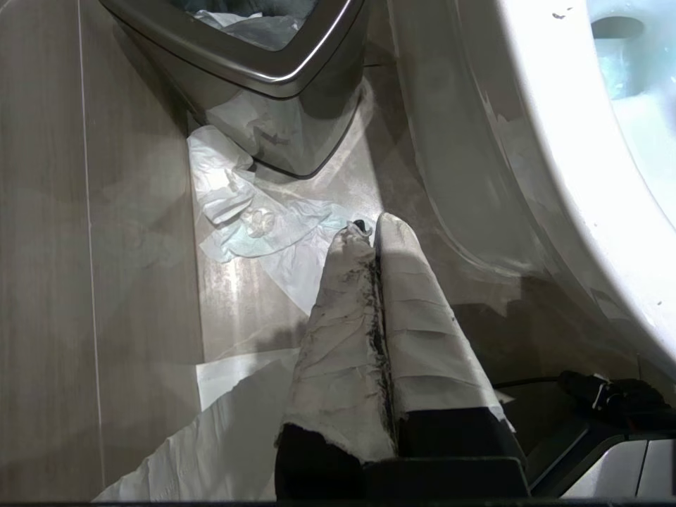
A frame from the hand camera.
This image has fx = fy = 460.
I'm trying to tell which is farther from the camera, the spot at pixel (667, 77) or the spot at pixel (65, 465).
The spot at pixel (667, 77).

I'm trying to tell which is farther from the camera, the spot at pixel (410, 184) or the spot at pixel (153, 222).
The spot at pixel (410, 184).

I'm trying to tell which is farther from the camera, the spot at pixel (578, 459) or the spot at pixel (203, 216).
The spot at pixel (203, 216).

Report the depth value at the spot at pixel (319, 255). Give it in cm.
67.2 cm.

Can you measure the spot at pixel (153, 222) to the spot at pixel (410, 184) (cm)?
37.9 cm.

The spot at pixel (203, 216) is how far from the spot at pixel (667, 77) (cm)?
56.9 cm.

